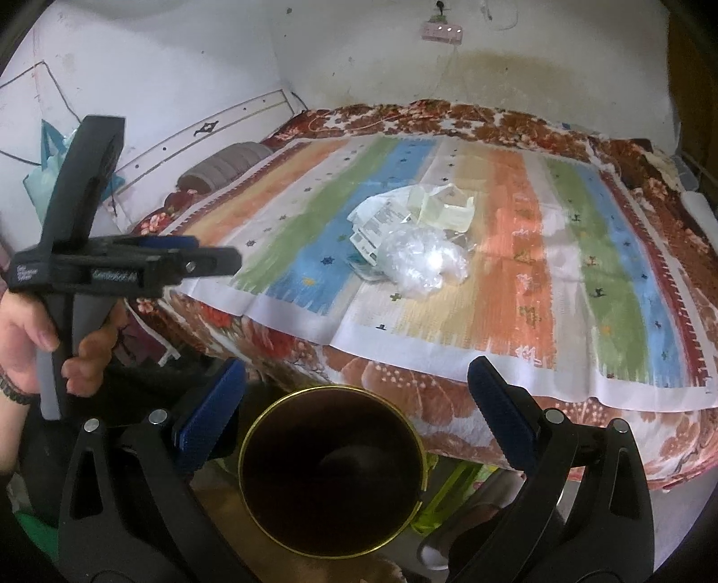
**How far into the scene is the point at (422, 260), counting from the camera, in cm? Digits only.**
35.0

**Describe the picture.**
A gripper camera looks over a bed with a colourful striped sheet and some crumpled clear and printed wrappers on it, while a hand holds another dark gripper-like device at the left and a round dark container sits below.

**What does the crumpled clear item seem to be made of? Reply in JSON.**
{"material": "plastic"}

**What's the straight distance from the spot at pixel (389, 86) over to the spot at pixel (182, 234), in cm? Digits only.**
116.0

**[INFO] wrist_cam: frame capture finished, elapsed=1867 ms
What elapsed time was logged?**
1867 ms

**how far the point at (422, 260) from the point at (377, 226)
(in cm) Digits only.**
11.4

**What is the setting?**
It is a room with pale walls and a bed in it.

